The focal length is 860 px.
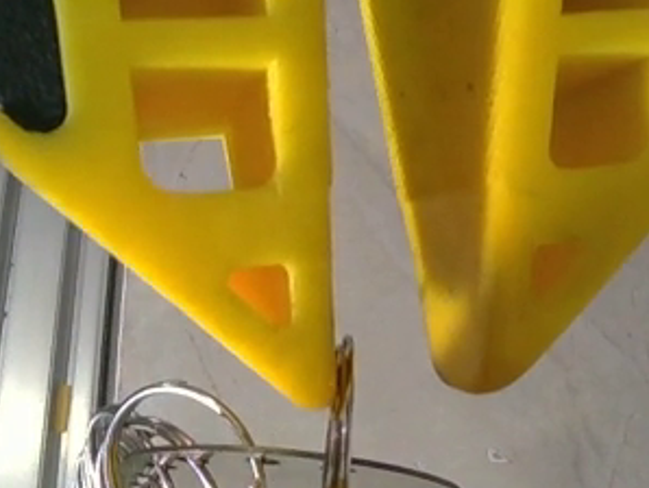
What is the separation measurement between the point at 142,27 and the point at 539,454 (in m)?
0.346

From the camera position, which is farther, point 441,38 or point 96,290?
point 96,290

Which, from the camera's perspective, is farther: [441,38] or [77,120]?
[441,38]

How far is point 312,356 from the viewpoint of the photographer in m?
0.076

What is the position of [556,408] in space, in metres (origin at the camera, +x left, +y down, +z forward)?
(-0.103, 0.073, 0.383)

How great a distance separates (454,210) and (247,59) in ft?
0.107

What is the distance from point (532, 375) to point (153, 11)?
13.60 inches

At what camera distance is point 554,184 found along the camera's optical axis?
7.6 centimetres

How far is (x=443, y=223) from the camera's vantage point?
0.303 ft

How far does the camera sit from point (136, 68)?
64 mm

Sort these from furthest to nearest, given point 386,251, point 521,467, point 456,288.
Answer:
point 386,251, point 521,467, point 456,288

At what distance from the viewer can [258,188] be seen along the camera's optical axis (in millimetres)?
70

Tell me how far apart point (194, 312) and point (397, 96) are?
0.151ft

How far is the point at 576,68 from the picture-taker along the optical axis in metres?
0.076

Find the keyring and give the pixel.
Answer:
(142, 480)

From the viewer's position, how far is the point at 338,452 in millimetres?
83

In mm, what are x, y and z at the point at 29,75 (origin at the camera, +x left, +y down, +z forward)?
(22, -13, 63)

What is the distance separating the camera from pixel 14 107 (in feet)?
0.208
